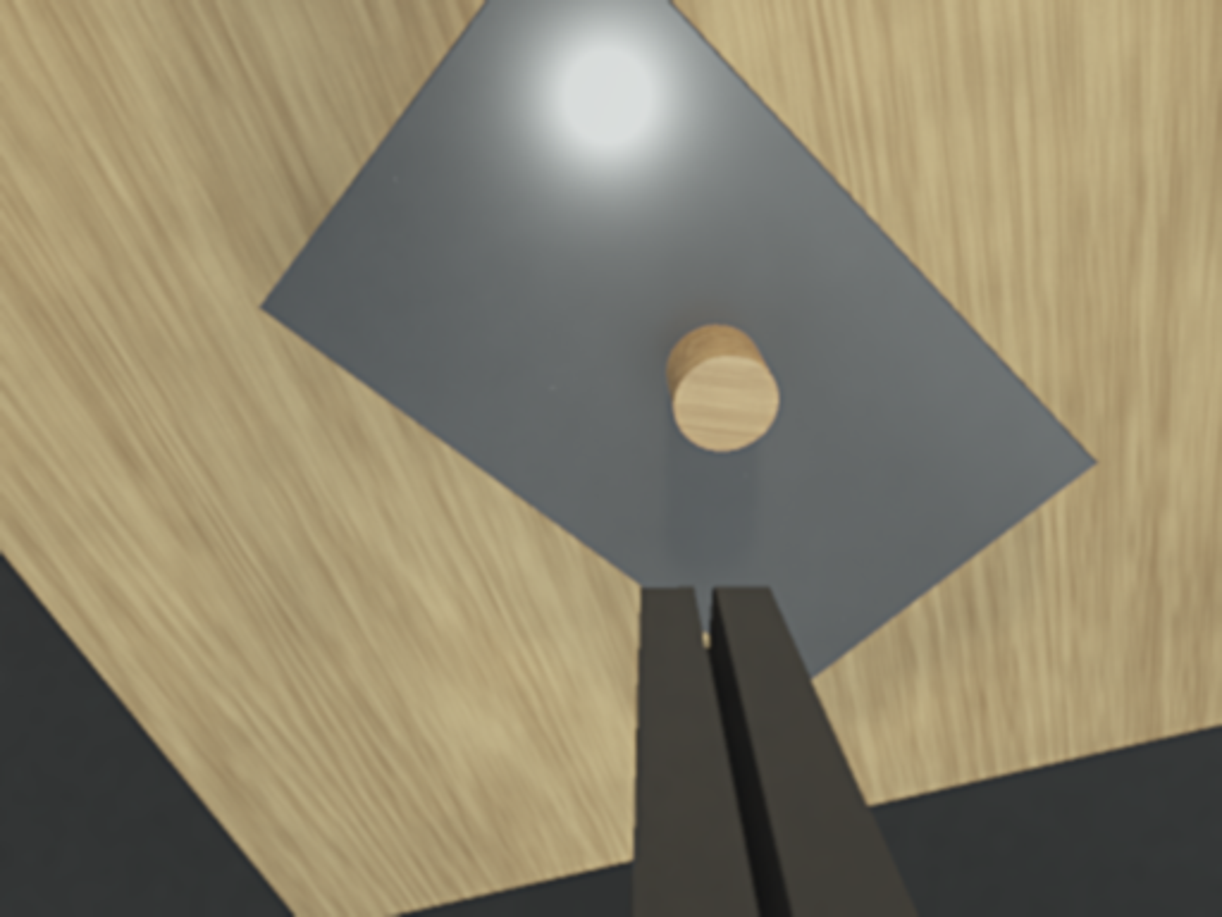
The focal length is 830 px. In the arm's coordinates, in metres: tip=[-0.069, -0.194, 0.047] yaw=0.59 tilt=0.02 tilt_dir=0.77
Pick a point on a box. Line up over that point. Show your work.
Box: at (628, 244)
Where the gripper would land: (625, 256)
Error right in the picture: about 0.001 m
Error up in the picture: about 0.003 m
Picture right, in the arm's axes = (cos(yaw), sin(yaw)) = (cos(0.59), sin(0.59)) = (0.831, 0.556)
Picture up, in the arm's axes = (-sin(yaw), cos(yaw)) = (-0.556, 0.831)
Move = error right * picture right + error up * picture up = 0.001 * (0.831, 0.556) + 0.003 * (-0.556, 0.831) = (-0.001, 0.003) m
Target = tip + move = (-0.069, -0.194) + (-0.001, 0.003) = (-0.070, -0.191) m
Distance to move = sqrt((-0.001)^2 + 0.003^2) = 0.003 m
Lined up before moving (within 0.02 m)? 0.003 < 0.02, so yes
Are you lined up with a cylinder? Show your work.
Cylinder: at (719, 388)
Where the gripper would land: (625, 256)
Error right in the picture: about 0.022 m
Error up in the picture: about -0.026 m
Picture right, in the arm's axes = (cos(yaw), sin(yaw)) = (cos(0.59), sin(0.59)) = (0.831, 0.556)
Picture up, in the arm's axes = (-sin(yaw), cos(yaw)) = (-0.556, 0.831)
Move = error right * picture right + error up * picture up = 0.022 * (0.831, 0.556) + (-0.026) * (-0.556, 0.831) = (0.033, -0.009) m
Target = tip + move = (-0.069, -0.194) + (0.033, -0.009) = (-0.036, -0.203) m
Distance to move = sqrt(0.033^2 + (-0.009)^2) = 0.034 m
Lined up (within 0.02 m)? 0.034 >= 0.02, so no
